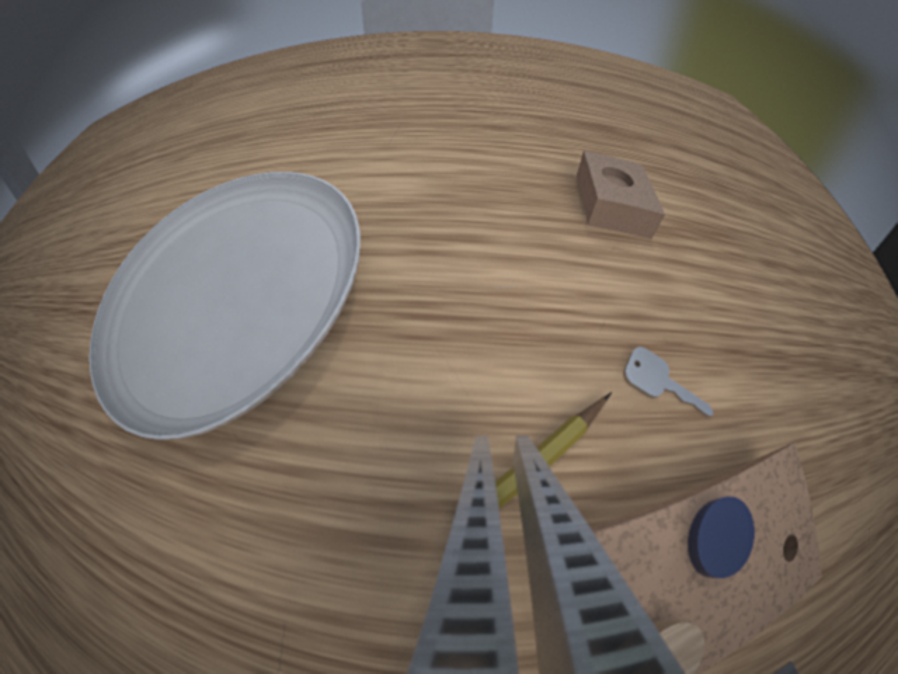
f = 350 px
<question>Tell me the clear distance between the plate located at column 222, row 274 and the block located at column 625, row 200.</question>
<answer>14.5 cm</answer>
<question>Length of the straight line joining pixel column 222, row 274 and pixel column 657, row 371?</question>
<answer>25.5 cm</answer>
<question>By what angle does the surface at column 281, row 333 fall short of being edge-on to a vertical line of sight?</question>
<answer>90°</answer>
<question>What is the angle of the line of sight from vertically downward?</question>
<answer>31°</answer>
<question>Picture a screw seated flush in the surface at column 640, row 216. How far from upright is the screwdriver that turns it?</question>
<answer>90°</answer>
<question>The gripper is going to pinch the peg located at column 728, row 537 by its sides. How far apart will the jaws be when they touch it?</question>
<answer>3.2 cm</answer>
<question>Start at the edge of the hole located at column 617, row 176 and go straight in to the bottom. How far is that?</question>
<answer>0.7 cm</answer>
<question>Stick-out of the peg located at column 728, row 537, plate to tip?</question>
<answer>0.7 cm</answer>
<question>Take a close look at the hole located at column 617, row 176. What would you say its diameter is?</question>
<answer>2.5 cm</answer>
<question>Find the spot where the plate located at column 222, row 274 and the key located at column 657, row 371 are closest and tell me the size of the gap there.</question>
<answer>13.9 cm</answer>
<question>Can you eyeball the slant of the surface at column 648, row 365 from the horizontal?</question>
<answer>0°</answer>
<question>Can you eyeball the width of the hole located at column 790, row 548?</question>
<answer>1.3 cm</answer>
